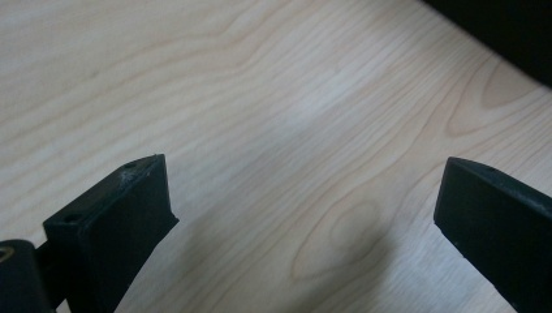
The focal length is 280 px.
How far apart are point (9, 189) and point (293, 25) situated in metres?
0.153

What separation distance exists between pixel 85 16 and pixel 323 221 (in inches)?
6.64

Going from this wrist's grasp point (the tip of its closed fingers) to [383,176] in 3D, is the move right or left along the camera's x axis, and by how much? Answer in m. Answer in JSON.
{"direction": "right", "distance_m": 0.037}

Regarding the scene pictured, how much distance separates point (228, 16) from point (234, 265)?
0.437 ft

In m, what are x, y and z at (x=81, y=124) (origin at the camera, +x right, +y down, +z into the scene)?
(-0.088, -0.015, 0.127)

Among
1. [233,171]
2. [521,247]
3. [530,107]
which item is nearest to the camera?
[521,247]

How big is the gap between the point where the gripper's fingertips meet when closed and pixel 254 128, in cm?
3.3

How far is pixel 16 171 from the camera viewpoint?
0.117 metres

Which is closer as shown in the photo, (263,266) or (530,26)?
(263,266)

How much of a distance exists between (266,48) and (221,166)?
0.231 feet

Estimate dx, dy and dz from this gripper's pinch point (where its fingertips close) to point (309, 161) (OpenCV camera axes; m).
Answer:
(0.005, -0.006, 0.011)

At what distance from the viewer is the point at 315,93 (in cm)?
14.0

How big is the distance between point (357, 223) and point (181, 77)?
0.107 metres

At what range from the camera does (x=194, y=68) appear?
0.144m

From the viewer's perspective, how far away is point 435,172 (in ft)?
0.407

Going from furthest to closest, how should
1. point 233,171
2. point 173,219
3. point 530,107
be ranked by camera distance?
point 530,107 → point 233,171 → point 173,219

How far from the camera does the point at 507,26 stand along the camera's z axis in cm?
14.4

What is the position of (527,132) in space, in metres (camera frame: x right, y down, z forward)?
(0.121, -0.012, 0.135)

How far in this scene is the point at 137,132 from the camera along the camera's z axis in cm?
12.7

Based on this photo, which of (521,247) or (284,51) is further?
(284,51)

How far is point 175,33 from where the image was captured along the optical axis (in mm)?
154

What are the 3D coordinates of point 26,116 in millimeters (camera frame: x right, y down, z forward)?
(-114, -18, 128)

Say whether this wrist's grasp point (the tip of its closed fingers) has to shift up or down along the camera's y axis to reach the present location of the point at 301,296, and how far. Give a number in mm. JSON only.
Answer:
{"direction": "down", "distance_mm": 43}

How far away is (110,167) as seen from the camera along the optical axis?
0.119 metres

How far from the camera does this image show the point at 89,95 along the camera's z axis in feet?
0.440

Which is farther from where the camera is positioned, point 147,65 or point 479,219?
point 147,65

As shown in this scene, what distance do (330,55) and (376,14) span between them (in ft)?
0.148
